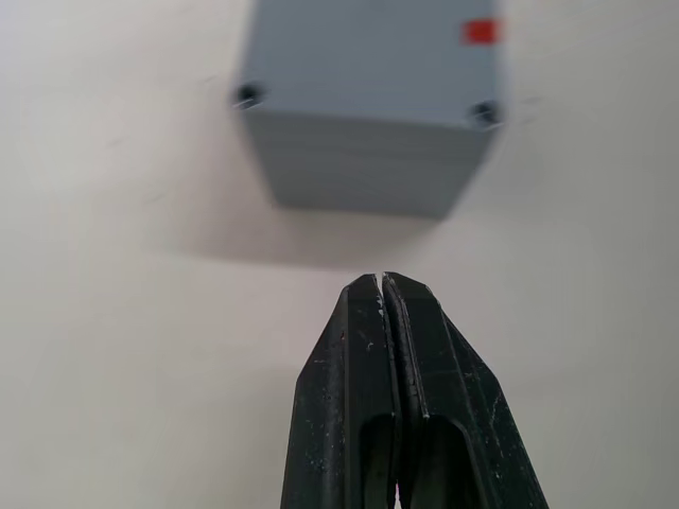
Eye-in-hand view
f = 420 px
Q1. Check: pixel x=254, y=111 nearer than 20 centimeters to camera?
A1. yes

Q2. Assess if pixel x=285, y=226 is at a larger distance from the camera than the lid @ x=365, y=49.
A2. yes

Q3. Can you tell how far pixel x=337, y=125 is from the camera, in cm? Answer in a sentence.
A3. Measured from the camera, pixel x=337, y=125 is 11.1 centimeters away.

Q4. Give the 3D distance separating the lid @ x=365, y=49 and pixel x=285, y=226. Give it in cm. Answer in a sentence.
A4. Going straight from the lid @ x=365, y=49 to pixel x=285, y=226 covers 6.7 centimeters.

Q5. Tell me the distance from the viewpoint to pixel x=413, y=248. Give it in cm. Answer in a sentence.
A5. The depth of pixel x=413, y=248 is 15.2 centimeters.

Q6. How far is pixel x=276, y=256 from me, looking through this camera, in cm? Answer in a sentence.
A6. Relative to the camera, pixel x=276, y=256 sits at a depth of 15.1 centimeters.

